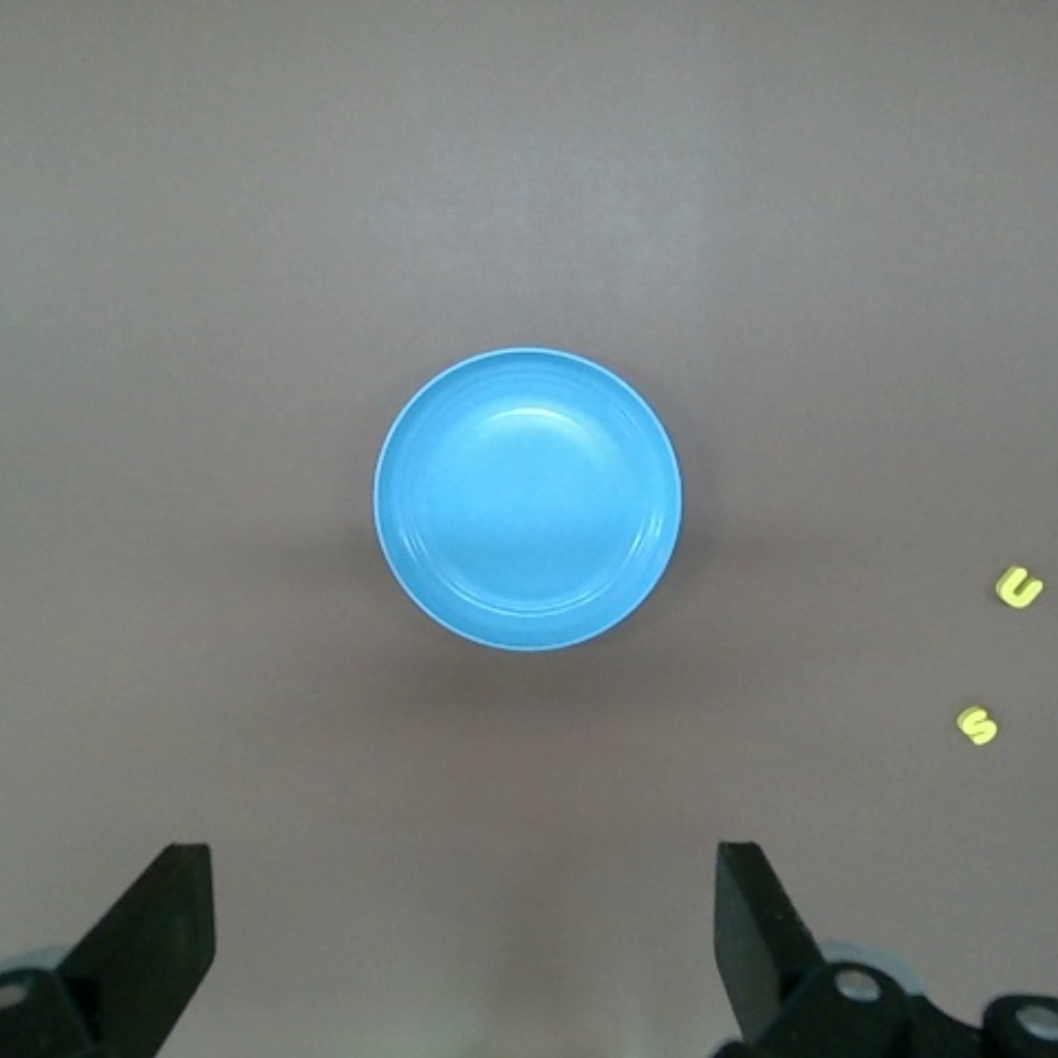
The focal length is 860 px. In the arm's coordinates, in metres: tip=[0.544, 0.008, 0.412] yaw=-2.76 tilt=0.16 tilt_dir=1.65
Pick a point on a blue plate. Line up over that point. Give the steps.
Blue plate: at (525, 468)
Going straight down, the gripper lands at: (534, 485)
Offset right in the image ≈ -0.005 m
Offset up in the image ≈ 0.011 m
Image right, in the arm's axes = (cos(yaw), sin(yaw)) = (cos(-2.76), sin(-2.76)) = (-0.928, -0.372)
Image up, in the arm's axes = (-sin(yaw), cos(yaw)) = (0.372, -0.928)
Move = offset right · image right + offset up · image up = -0.005 · (-0.928, -0.372) + 0.011 · (0.372, -0.928) = (0.009, -0.008) m
Goal = tip + move = (0.544, 0.008) + (0.009, -0.008) = (0.553, 0.000) m
Distance to move = √(0.009² + (-0.008)²) = 0.012 m
Already lined up (within 0.02 m)? 0.012 < 0.02, so yes
